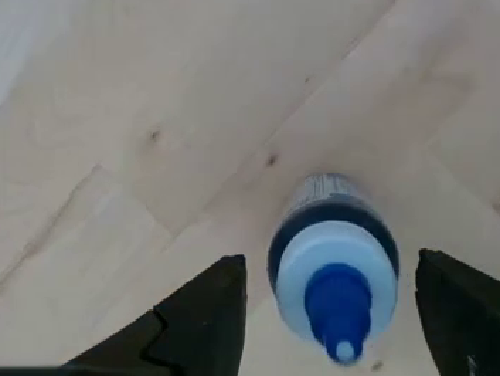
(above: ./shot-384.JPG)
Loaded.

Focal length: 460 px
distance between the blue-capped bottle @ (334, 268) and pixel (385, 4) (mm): 125
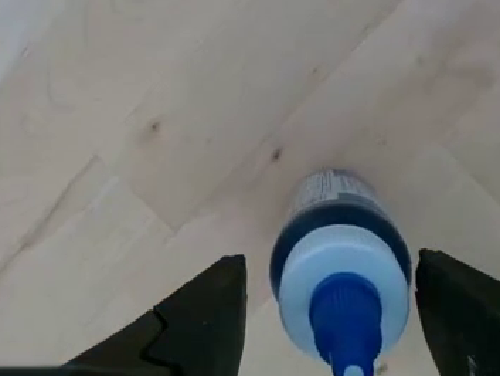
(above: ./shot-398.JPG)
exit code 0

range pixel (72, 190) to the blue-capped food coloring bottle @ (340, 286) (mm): 148
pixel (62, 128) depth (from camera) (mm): 198
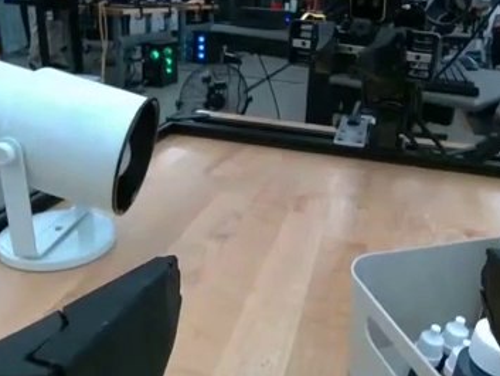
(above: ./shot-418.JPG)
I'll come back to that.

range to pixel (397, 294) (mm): 332
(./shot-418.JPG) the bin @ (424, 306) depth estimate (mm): 338
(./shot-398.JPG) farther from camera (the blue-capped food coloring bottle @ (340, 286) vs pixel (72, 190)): pixel (72, 190)
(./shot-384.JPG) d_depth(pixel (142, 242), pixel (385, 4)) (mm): 29
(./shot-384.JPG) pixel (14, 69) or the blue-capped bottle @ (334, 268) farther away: pixel (14, 69)
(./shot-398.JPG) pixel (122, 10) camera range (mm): 186
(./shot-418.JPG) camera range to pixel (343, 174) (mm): 659
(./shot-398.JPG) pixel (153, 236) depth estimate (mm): 200
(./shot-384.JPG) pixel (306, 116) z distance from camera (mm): 190
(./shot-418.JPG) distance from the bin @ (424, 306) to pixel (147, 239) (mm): 272
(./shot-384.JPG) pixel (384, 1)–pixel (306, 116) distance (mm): 55
